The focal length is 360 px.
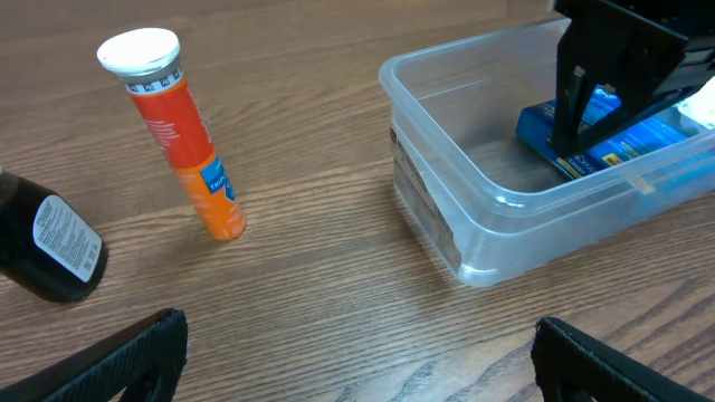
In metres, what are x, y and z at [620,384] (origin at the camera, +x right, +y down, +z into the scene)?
(0.047, 0.033, 0.065)

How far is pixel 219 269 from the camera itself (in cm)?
24.5

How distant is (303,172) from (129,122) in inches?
7.70

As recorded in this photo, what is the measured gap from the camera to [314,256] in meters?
0.250

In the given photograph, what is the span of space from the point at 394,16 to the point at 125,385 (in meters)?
0.518

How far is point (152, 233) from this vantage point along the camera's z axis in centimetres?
26.6

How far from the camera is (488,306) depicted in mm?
224

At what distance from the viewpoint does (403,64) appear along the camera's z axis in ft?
0.765

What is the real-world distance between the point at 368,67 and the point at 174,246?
0.903 feet

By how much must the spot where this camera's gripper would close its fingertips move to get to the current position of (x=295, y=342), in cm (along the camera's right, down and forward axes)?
(-3.7, 4.9, 11.7)

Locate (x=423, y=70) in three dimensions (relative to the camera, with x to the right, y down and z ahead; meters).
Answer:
(0.043, -0.087, 0.241)

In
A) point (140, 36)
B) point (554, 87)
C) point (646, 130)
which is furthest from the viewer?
point (554, 87)

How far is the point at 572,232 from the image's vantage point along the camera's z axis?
216 mm

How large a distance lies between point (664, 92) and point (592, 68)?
36 millimetres

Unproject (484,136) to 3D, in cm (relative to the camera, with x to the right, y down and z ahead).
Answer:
(11.1, -5.8, 32.1)

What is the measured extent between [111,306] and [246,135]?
17.5 centimetres

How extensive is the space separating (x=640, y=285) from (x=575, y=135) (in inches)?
4.12

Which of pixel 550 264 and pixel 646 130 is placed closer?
pixel 550 264

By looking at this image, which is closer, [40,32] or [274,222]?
[274,222]

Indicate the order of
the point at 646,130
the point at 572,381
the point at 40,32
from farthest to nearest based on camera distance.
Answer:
the point at 40,32 → the point at 646,130 → the point at 572,381

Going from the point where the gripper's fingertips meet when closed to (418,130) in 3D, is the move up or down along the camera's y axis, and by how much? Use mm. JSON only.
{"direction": "up", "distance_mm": 72}

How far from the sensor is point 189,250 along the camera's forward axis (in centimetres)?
25.5

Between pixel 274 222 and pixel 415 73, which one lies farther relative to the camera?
pixel 274 222

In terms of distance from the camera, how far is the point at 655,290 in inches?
8.92

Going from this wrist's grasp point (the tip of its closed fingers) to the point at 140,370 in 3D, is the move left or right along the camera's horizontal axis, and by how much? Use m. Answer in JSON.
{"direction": "left", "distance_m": 0.045}

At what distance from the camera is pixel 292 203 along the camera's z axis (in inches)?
11.05

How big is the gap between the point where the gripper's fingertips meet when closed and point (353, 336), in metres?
0.127
